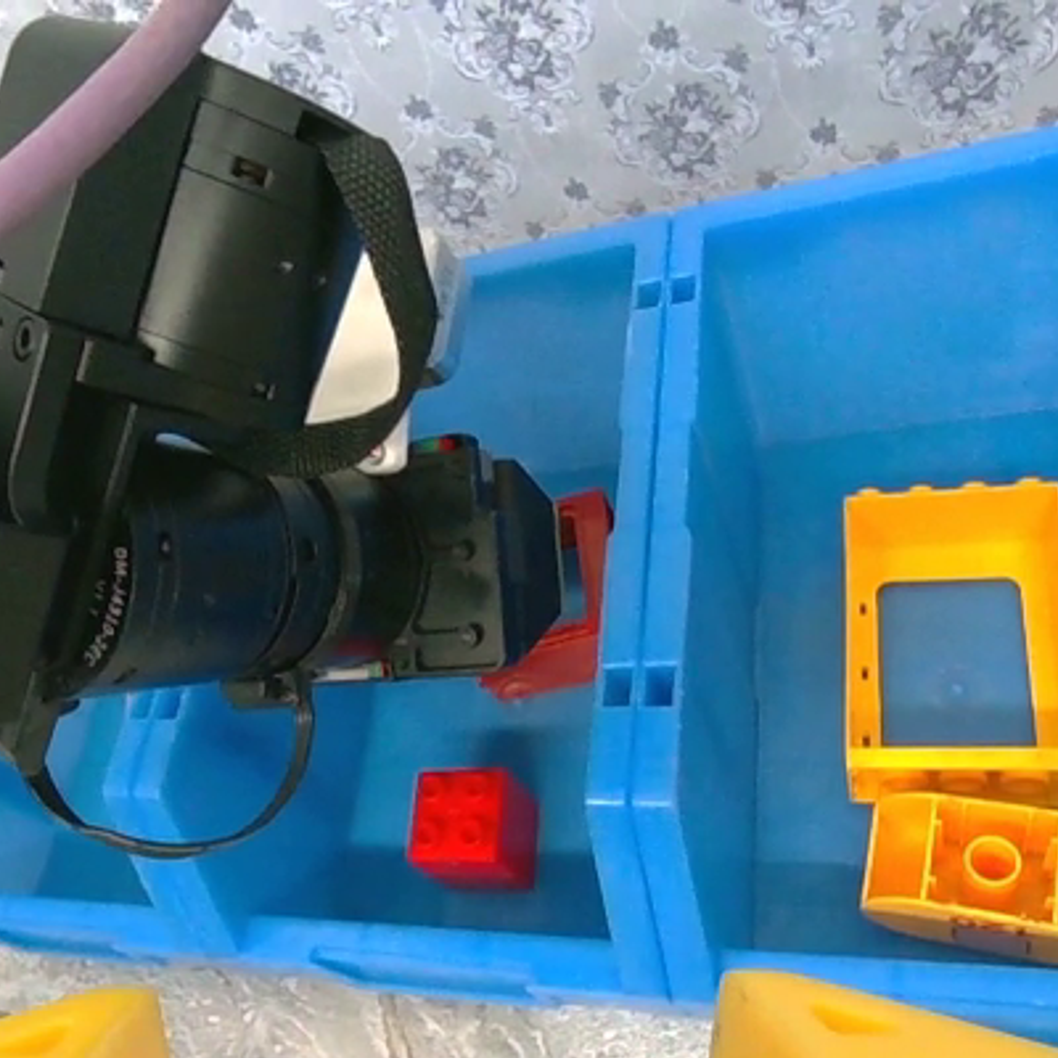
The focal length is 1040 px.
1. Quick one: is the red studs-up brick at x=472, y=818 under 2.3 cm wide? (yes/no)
no
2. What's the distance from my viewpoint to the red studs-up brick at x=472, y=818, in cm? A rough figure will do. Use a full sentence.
The distance between the lens and the red studs-up brick at x=472, y=818 is 34 cm.
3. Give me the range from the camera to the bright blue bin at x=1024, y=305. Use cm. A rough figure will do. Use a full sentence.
Along the camera's viewing axis, the bright blue bin at x=1024, y=305 is 32 cm out.
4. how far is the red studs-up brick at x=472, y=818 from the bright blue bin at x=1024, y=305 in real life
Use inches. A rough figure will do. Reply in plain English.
Straight-line distance, the bright blue bin at x=1024, y=305 to the red studs-up brick at x=472, y=818: 9 in.
